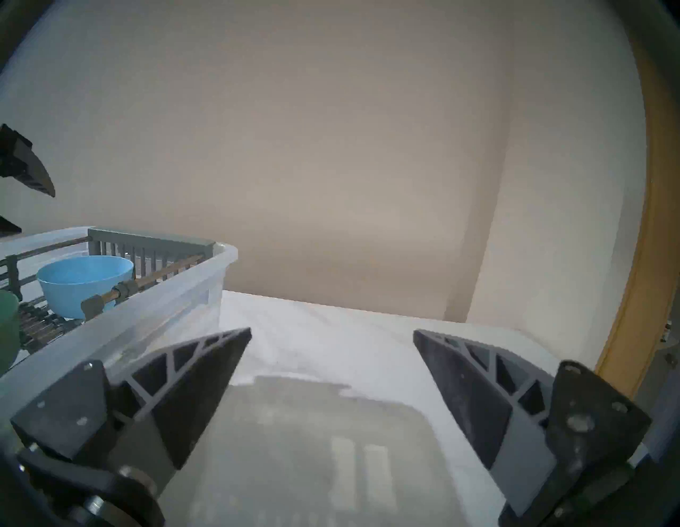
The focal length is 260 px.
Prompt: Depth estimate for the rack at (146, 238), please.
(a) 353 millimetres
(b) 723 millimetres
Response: a

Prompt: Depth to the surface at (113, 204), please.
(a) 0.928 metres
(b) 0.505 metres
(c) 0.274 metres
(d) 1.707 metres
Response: a

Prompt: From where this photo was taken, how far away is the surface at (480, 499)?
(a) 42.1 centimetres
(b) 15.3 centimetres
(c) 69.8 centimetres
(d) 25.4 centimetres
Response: d

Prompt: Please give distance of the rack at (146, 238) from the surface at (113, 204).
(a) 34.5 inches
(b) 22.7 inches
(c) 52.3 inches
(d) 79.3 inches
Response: a

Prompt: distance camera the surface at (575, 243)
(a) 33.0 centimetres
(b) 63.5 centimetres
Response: b

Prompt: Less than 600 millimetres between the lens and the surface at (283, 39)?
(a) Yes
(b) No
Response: b

